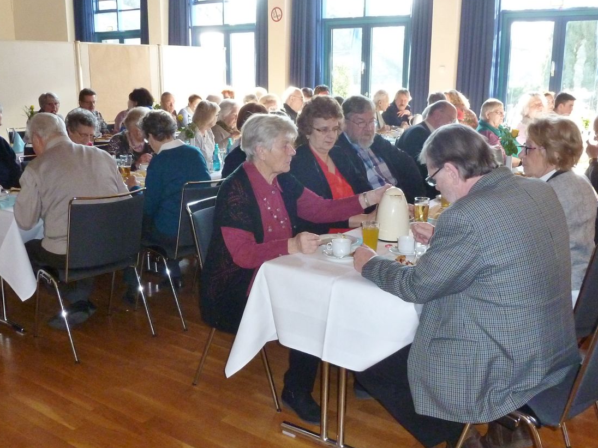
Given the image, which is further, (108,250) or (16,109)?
(16,109)

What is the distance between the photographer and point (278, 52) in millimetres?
10991

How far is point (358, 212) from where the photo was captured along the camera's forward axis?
319 centimetres

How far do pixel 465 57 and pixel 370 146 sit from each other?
5.67 meters

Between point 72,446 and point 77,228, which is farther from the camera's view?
point 77,228

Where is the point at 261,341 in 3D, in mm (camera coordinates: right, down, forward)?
(-148, 465, 2495)

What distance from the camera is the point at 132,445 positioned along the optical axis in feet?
8.34

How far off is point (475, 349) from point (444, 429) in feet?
1.77

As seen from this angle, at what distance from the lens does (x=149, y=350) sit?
11.3ft

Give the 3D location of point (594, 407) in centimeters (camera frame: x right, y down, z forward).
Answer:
(111, 69, 239)

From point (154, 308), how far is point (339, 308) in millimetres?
2187

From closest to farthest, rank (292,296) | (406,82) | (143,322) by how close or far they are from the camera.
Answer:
(292,296)
(143,322)
(406,82)

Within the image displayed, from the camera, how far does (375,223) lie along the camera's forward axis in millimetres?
2576

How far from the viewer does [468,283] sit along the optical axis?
1.82 meters

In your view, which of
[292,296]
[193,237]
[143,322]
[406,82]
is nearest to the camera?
[292,296]

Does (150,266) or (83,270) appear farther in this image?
(150,266)

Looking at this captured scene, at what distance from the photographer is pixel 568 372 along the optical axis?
205 centimetres

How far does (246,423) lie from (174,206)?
155 centimetres

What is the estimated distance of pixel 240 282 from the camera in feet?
8.69

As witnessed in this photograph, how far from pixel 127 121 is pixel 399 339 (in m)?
4.03

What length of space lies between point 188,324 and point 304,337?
1642 millimetres

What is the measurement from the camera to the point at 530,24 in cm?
895

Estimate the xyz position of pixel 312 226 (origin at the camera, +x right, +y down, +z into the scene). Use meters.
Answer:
(0.07, 0.01, 3.36)
